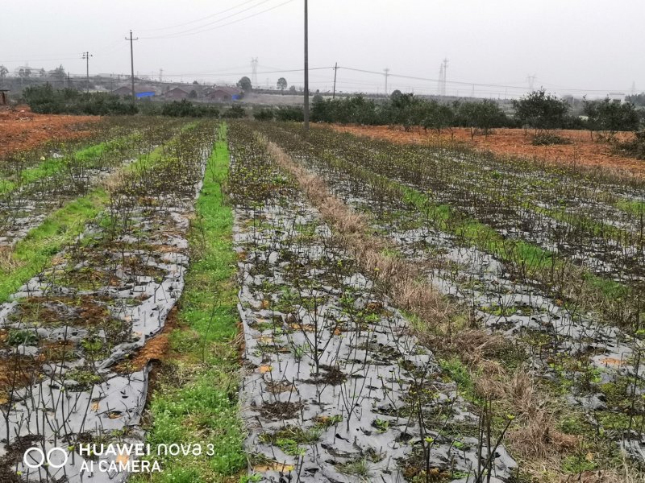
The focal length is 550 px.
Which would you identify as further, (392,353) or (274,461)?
(392,353)

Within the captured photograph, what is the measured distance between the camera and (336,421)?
360 centimetres

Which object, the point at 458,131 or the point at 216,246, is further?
the point at 458,131

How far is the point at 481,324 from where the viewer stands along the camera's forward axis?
530 centimetres

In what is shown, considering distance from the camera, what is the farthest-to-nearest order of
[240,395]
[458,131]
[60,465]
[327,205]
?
[458,131], [327,205], [240,395], [60,465]

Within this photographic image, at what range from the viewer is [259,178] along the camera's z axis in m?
12.2

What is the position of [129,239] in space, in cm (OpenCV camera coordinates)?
(-265, -3, 750)

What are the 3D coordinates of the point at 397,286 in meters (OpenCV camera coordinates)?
(0.83, 0.50, 6.05)

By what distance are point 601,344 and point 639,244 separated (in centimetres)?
381

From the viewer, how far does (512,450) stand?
3436 millimetres

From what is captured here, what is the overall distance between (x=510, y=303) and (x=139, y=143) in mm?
16281

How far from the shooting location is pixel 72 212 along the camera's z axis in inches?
360

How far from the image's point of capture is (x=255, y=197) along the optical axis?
10.4m

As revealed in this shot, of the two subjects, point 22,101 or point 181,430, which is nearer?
point 181,430

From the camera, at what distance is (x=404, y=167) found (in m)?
15.1

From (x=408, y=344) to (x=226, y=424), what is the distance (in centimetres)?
182

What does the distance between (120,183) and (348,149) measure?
395 inches

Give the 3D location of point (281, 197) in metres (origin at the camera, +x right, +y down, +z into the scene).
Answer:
(-0.80, -0.86, 10.70)

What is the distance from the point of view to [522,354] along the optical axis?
15.5 ft

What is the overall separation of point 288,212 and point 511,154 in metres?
13.8

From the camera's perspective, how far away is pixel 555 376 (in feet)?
14.4

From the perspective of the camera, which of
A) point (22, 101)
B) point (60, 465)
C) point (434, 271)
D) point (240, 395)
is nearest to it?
point (60, 465)

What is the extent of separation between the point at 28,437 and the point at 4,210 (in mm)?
6631
